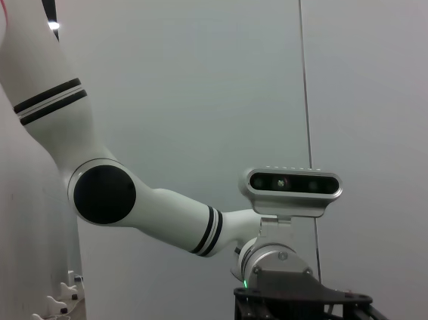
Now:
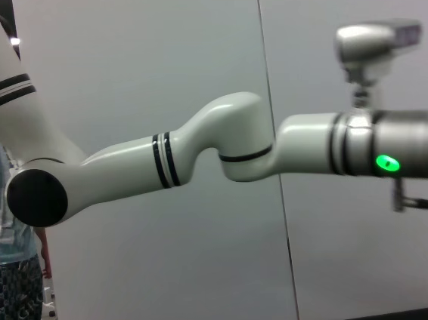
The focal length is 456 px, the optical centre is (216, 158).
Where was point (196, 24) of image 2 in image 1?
[235, 29]
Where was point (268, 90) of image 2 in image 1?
[305, 99]
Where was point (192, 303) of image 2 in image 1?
[217, 308]
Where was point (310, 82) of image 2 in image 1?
[349, 92]
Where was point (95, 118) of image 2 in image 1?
[131, 119]
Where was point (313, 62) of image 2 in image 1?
[353, 72]
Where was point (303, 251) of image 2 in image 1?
[332, 264]
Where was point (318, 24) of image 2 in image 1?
[361, 33]
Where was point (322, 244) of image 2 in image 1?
[352, 258]
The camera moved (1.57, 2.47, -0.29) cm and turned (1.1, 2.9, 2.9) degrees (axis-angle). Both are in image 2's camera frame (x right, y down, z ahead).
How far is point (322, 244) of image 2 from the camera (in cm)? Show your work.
Same point in image 1: (352, 258)
Lens distortion: small
Without the rotation = (352, 258) rotated by (-1.1, -2.9, -2.9) degrees = (333, 259)
Parallax in y = 259 − 244 = 15 px
Pixels from centre = 259 − 158 = 101 px
Depth = (focal length × move down − pixels from centre × move ahead) / parallax = (456 × 2.47 − 101 × (-0.29)) / 15 = (1126.32 − (-29.29)) / 15 = 1155.61 / 15 = 77.0 cm
